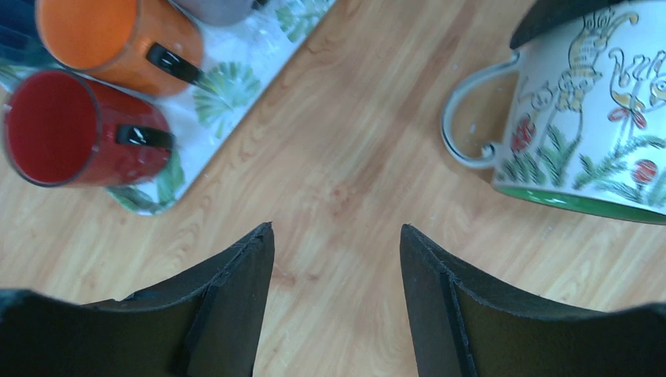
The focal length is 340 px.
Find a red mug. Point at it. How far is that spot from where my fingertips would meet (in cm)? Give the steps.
Where the fingertips would meet: pixel (335, 231), depth ≈ 14.9 cm
Red mug: pixel (59, 137), depth ≈ 28.5 cm
Ahead = object depth - fingertip depth = 28.5 - 14.9 = 13.6 cm
Right of the fingertips ≈ -23.6 cm
Down from the fingertips ≈ -6.3 cm
Total distance = sqrt(ahead^2 + right^2 + down^2) = sqrt(13.6^2 + (-23.6)^2 + (-6.3)^2) = 28.0 cm
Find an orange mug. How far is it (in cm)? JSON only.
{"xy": [128, 42], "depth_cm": 23.6}
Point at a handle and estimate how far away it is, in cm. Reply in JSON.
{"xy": [135, 135], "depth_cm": 25.0}
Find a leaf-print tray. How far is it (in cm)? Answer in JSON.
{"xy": [250, 47], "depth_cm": 31.0}
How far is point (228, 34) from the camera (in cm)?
31.3
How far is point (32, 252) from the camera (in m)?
0.358
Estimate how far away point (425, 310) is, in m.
0.106
